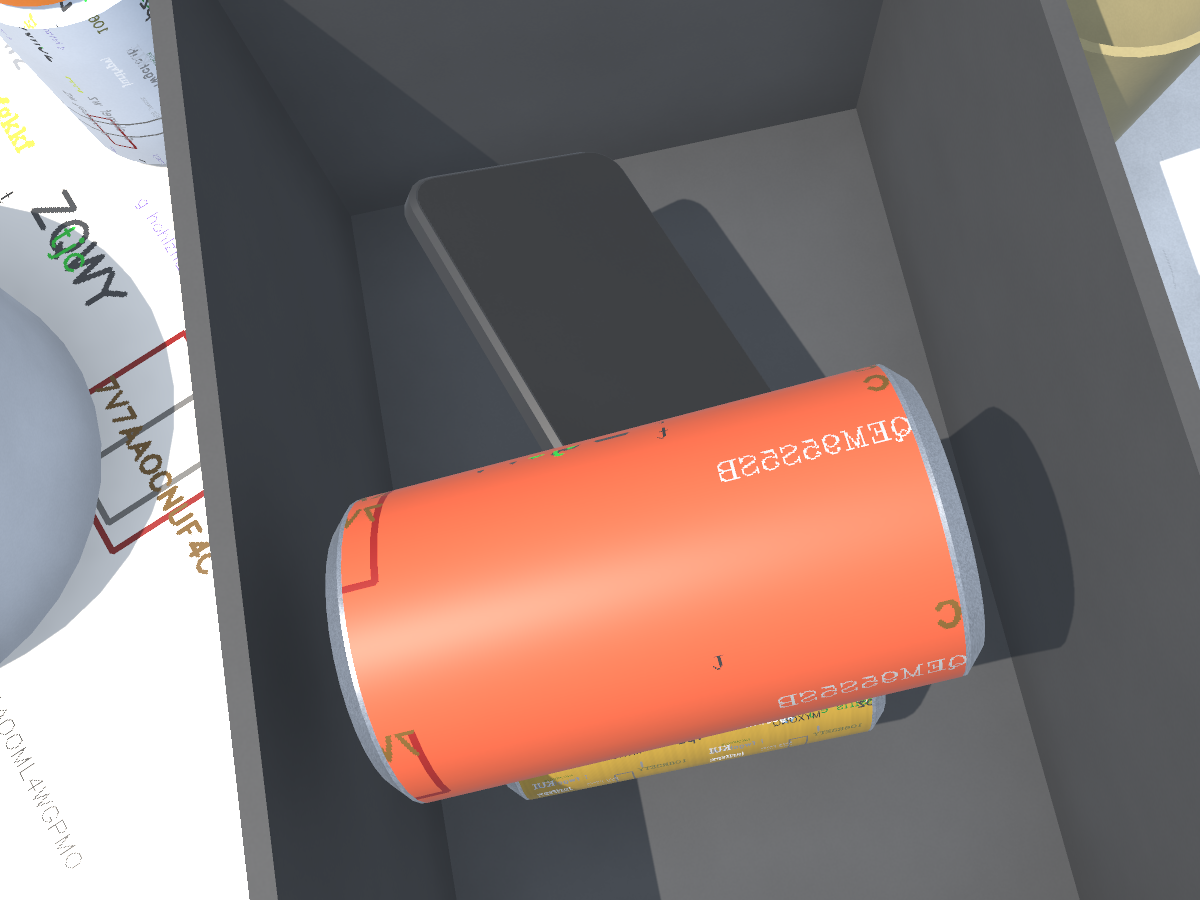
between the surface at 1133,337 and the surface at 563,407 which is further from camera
surface at 563,407
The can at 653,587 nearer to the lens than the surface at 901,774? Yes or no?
Yes
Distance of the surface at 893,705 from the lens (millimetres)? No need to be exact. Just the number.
391
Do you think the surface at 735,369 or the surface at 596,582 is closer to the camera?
surface at 596,582
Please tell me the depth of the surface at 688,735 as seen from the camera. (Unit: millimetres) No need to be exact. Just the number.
242
